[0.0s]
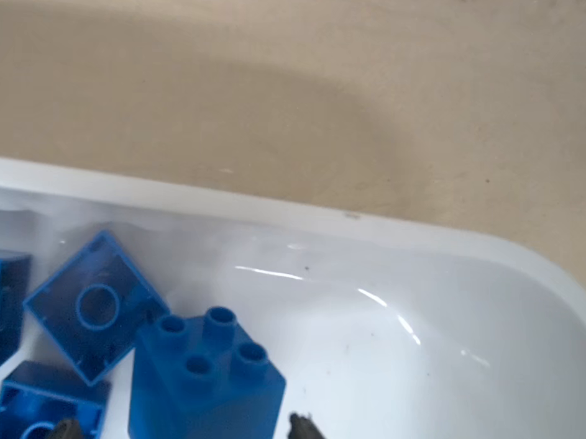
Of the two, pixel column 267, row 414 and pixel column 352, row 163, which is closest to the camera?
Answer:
pixel column 267, row 414
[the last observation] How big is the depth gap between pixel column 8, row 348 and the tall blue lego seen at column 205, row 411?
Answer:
0.8 in
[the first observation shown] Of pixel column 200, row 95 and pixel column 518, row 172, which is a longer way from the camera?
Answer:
pixel column 518, row 172
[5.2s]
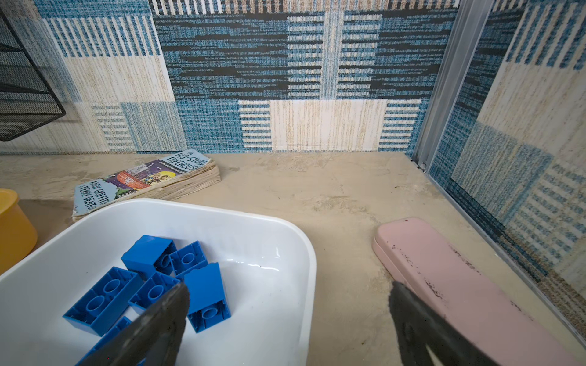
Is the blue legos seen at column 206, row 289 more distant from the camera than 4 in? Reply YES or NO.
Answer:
YES
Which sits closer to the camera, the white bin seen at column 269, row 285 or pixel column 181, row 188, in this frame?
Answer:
the white bin seen at column 269, row 285
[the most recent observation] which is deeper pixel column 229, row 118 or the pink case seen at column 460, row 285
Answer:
pixel column 229, row 118
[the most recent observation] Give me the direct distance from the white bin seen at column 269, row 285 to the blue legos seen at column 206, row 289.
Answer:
2.5 in
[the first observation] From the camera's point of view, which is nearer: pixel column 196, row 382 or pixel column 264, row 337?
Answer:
pixel column 196, row 382
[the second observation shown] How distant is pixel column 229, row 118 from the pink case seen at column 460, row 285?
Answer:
18.5 in
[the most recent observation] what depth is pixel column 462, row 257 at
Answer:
8.3 in
